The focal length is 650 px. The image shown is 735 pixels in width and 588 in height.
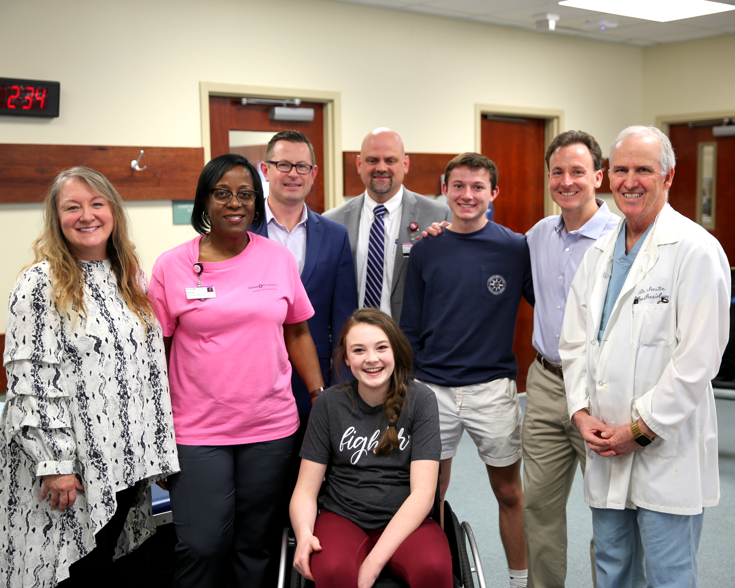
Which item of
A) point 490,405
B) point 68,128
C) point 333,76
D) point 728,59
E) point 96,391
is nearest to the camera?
point 96,391

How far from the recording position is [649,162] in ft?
6.07

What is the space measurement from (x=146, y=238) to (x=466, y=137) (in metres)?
2.64

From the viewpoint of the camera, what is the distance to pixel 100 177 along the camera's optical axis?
1.87 metres

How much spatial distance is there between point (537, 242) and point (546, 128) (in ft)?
12.3

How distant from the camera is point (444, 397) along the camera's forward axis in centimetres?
245

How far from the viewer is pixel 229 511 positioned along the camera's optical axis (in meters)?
1.96

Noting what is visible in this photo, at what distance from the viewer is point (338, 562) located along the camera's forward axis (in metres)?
1.73

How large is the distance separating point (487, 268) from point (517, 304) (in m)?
0.18

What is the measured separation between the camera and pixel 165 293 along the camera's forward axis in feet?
6.45

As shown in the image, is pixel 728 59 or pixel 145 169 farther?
pixel 728 59

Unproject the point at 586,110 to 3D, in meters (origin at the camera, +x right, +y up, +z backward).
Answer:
(1.97, 1.66, -5.90)

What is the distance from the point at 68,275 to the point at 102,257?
0.15 meters

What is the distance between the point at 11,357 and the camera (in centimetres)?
167

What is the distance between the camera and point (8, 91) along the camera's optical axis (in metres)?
3.44

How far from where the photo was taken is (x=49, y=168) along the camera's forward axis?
3576 mm

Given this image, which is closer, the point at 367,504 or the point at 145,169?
the point at 367,504

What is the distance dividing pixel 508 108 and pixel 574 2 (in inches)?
39.6

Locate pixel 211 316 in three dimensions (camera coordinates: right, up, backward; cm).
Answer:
(-46, -7, -192)

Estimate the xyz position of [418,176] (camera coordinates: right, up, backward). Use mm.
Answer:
(384, 881, -4918)

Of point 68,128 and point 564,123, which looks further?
point 564,123

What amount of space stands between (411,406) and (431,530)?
0.37m

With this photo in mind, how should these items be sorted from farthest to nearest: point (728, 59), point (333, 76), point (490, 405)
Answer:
1. point (728, 59)
2. point (333, 76)
3. point (490, 405)
